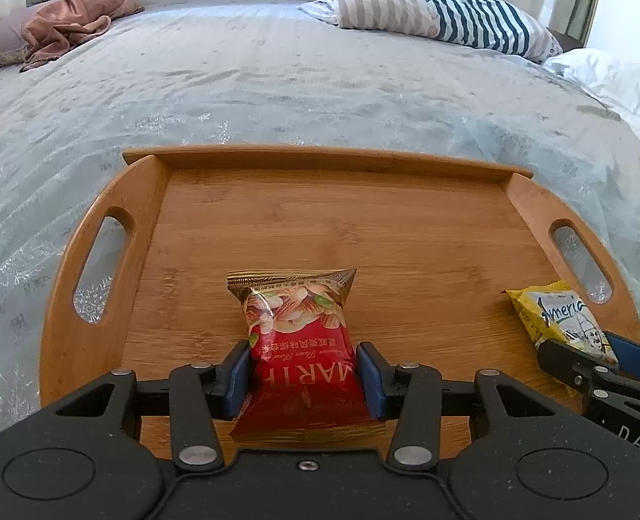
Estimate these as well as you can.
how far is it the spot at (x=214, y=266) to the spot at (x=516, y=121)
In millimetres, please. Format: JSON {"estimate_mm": 524}
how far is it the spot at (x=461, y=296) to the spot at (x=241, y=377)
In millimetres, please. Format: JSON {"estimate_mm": 152}
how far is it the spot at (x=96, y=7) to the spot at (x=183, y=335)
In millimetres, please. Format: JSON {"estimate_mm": 1272}
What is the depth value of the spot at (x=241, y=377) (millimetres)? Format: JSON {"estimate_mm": 117}
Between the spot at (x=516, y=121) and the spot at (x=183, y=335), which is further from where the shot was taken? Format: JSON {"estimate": "spot at (x=516, y=121)"}
